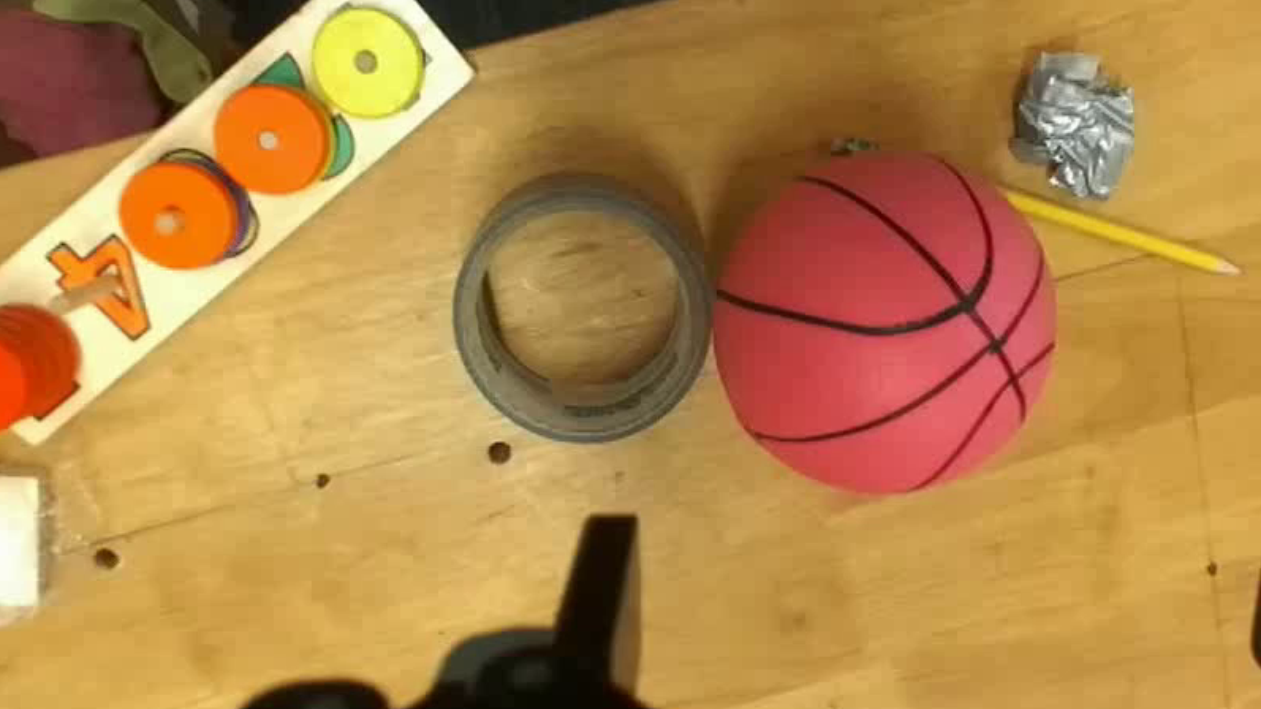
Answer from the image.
Scanning the photo from the right edge inward, does the tape roll show up later than the ball?
Answer:
yes
Which side of the ball is the inner side, facing the tape roll, in the image, right or left?
Answer:
left
